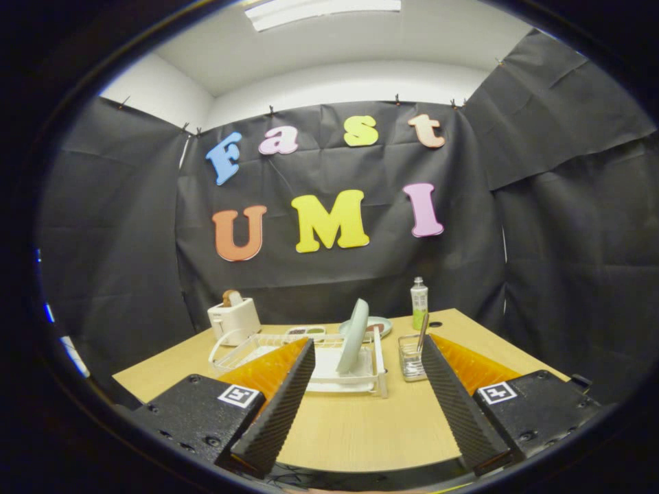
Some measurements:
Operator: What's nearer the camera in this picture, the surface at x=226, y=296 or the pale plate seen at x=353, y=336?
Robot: The pale plate seen at x=353, y=336
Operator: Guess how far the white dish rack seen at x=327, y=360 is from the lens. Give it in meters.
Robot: 0.513 meters
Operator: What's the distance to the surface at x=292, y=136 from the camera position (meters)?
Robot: 1.041 meters
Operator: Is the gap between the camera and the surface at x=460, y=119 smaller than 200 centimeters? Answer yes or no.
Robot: Yes
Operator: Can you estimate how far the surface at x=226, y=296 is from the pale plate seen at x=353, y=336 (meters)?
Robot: 0.564 meters
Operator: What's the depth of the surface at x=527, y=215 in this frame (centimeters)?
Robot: 67.1 centimeters
